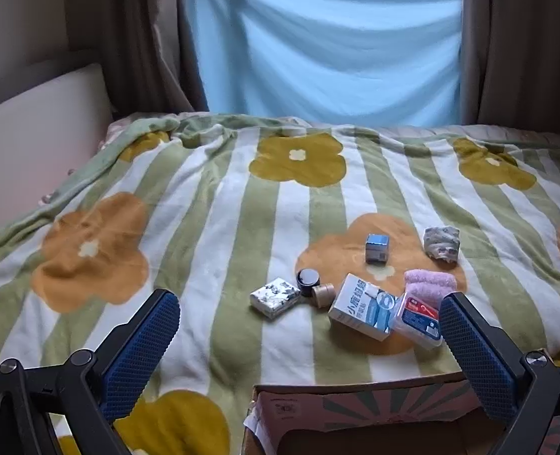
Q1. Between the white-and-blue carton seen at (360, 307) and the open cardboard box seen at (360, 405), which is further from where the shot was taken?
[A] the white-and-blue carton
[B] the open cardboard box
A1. A

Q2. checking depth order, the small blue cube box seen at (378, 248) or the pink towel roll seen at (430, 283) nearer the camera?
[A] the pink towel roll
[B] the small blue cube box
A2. A

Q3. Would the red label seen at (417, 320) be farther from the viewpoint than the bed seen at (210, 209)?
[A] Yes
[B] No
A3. B

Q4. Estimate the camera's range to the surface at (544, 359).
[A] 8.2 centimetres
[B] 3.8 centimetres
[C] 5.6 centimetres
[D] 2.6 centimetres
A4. C

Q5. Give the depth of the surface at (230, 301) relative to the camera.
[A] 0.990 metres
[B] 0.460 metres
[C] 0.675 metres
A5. B

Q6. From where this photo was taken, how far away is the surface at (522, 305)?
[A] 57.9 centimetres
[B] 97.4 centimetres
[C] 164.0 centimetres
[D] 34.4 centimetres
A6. D

